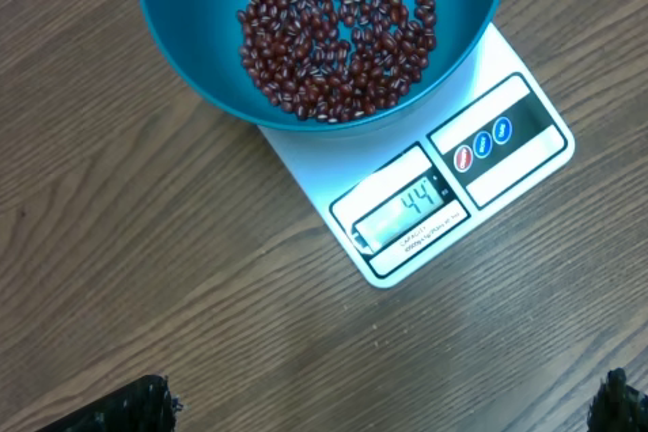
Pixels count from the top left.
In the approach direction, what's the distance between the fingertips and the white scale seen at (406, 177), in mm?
The white scale seen at (406, 177): 186 mm.
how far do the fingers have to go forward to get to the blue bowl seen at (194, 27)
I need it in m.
Roughly 0.180 m ahead of the tips.
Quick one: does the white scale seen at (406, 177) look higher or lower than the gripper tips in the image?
The white scale seen at (406, 177) is higher in the image.
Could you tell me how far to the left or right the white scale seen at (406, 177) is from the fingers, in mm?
For the white scale seen at (406, 177): 11 mm right.
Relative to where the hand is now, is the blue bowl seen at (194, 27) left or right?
Should be left.
